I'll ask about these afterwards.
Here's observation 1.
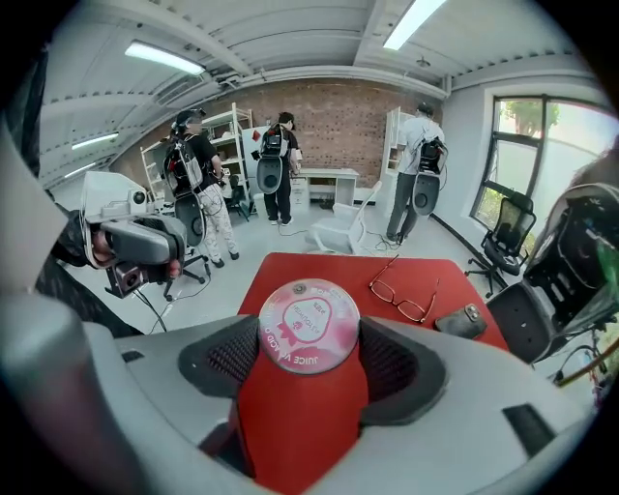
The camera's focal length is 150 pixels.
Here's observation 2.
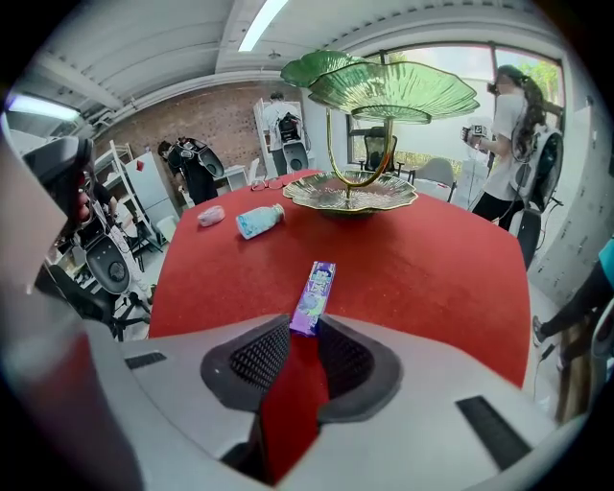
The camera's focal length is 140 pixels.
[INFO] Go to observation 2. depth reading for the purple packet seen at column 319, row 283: 0.14 metres
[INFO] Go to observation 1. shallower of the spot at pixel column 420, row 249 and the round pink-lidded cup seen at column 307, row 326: the round pink-lidded cup seen at column 307, row 326
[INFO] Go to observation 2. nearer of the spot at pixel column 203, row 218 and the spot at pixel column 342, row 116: the spot at pixel column 203, row 218
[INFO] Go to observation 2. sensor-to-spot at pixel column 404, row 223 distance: 0.22 metres
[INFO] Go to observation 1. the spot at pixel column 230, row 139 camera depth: 2.13 metres
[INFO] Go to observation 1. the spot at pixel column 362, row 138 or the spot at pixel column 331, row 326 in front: the spot at pixel column 331, row 326
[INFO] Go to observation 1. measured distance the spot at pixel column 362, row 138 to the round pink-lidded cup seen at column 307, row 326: 3.35 metres
